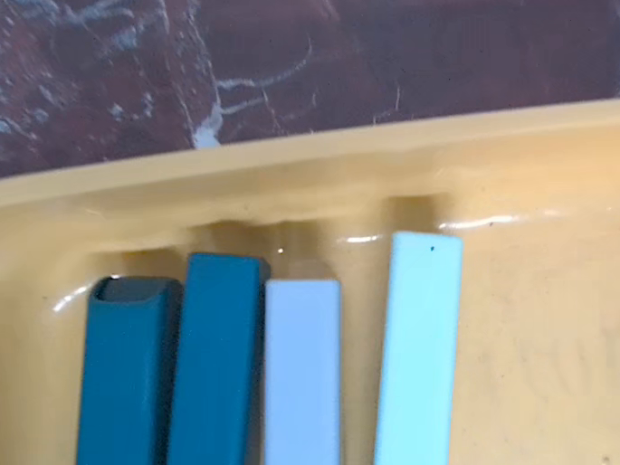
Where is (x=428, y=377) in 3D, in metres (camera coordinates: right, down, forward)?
(0.044, 0.049, 0.216)

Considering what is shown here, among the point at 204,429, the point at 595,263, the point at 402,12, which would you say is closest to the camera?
the point at 204,429

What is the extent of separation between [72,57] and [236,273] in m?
0.126

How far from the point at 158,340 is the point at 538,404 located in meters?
0.152

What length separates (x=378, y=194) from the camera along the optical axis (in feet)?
0.755

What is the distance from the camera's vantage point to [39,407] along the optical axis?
0.263 meters

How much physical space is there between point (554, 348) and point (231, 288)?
13.4 centimetres

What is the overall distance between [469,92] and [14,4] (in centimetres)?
19.9

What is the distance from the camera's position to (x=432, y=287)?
0.219 meters

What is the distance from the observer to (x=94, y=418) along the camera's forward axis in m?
0.232

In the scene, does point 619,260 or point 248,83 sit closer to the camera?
point 619,260

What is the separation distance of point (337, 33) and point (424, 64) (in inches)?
1.62

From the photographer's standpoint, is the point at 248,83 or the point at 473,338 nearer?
the point at 473,338

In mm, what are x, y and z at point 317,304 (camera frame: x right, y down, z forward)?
(4, 24, 223)

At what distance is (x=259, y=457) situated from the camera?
0.247 meters

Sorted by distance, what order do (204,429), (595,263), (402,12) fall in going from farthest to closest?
(402,12) > (595,263) > (204,429)

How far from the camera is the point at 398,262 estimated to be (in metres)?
0.222

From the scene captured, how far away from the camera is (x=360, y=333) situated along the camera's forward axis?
254 millimetres

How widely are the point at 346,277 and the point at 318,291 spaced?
0.037 m

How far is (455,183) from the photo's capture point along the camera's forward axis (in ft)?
0.746

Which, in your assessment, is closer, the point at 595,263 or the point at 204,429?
the point at 204,429

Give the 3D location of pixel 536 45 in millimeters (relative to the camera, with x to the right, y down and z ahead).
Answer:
(104, -80, 263)

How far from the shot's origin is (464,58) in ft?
0.875
